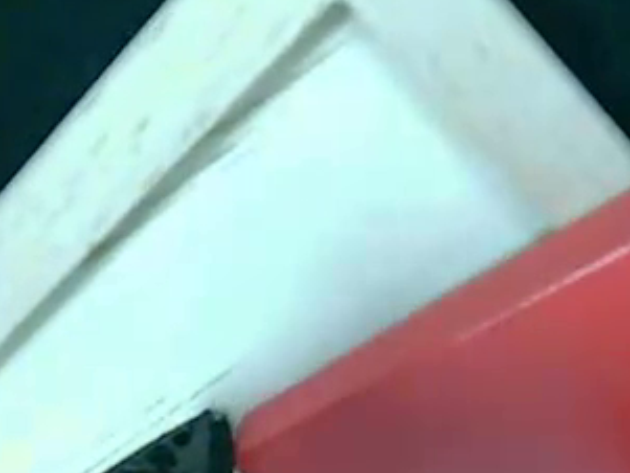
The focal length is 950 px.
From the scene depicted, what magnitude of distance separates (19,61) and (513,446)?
0.070m

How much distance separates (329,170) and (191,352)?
0.030 m

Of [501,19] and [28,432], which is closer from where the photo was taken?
[501,19]

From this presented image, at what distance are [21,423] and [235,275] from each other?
0.122 ft

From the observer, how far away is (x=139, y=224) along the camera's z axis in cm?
10.6

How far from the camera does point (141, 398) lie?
0.390ft

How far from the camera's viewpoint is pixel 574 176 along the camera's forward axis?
0.324ft

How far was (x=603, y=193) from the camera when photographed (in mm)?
100

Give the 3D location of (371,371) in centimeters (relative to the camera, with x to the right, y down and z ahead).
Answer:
(0.7, 1.6, 10.9)

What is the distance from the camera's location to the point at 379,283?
10.9 centimetres

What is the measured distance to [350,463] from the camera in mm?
115

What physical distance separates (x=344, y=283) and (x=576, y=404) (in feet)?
0.098

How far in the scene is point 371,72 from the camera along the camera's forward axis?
96 millimetres

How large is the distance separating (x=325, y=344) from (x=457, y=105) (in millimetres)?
34

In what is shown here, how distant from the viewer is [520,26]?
0.091 m

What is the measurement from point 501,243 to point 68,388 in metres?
0.056

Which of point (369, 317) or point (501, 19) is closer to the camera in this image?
point (501, 19)

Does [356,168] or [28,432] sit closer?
[356,168]

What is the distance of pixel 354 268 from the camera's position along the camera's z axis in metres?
0.108

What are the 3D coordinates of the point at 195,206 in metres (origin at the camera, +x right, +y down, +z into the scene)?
(-0.013, -0.003, 0.105)

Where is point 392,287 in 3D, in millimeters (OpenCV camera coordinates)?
(9, 6, 110)
